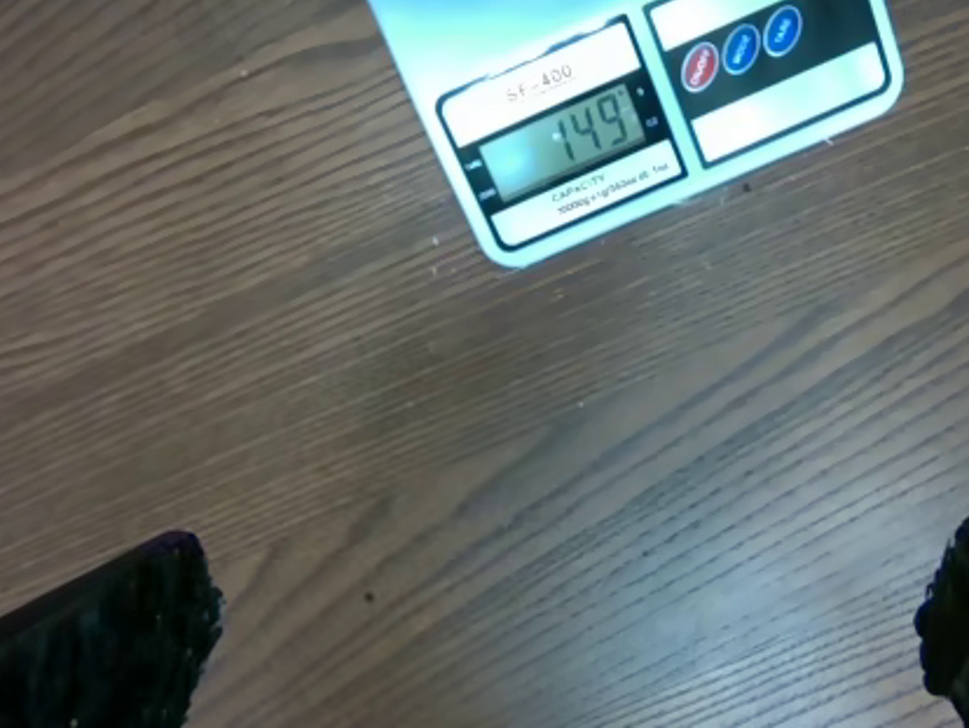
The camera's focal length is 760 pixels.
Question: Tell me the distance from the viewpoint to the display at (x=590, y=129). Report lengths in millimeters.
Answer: 252 millimeters.

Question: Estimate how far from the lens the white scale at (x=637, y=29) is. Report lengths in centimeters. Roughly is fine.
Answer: 24 centimeters.

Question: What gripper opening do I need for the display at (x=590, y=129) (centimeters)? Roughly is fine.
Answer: 2 centimeters.

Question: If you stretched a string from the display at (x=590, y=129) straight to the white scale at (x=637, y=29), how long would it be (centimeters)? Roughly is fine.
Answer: 4 centimeters.

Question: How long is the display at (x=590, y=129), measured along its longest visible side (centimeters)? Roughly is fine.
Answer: 5 centimeters.

